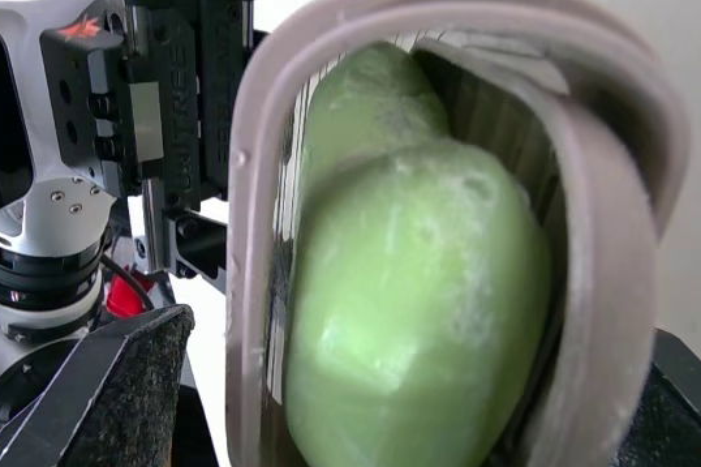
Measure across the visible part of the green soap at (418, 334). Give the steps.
Physical size ≈ 2.9 cm
Endpoints: (291, 323), (537, 346)
Apparent size = sqrt((537 - 291)^2 + (346 - 323)^2) = 247 px
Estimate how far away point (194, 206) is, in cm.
14.5
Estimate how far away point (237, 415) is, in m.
0.068
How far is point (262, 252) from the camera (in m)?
0.061
